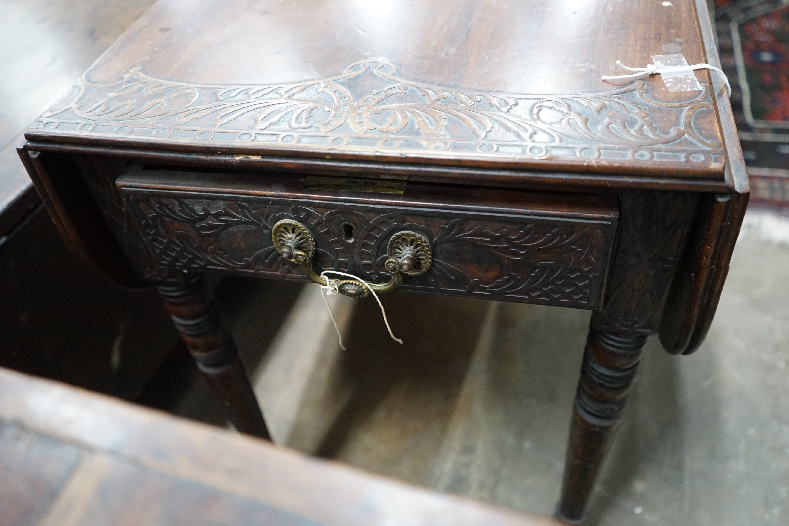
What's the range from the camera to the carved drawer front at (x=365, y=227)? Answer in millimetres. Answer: 738 mm
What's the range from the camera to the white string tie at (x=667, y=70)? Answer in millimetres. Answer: 757 mm
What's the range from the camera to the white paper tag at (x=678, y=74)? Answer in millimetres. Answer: 752 mm
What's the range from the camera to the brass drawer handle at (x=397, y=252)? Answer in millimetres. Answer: 745 mm
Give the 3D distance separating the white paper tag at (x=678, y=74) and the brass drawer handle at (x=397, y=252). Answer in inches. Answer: 11.2 in
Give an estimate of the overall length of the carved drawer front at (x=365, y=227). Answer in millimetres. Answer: 404 mm
